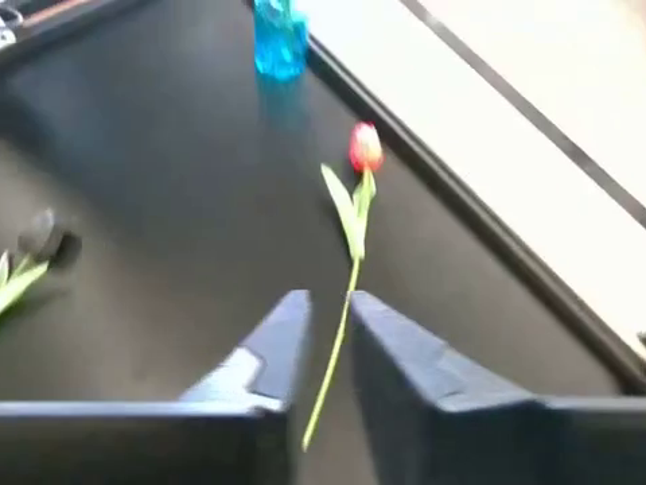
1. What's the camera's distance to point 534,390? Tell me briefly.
Estimated at 17in.
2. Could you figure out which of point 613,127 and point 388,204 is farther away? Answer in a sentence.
It would be point 613,127.
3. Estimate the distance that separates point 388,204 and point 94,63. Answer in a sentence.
The distance is about 15in.
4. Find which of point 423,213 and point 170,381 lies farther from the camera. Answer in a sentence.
Point 423,213 is further away.
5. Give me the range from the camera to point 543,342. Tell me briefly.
Around 18in.
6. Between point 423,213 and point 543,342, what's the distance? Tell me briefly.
Around 7in, point to point.
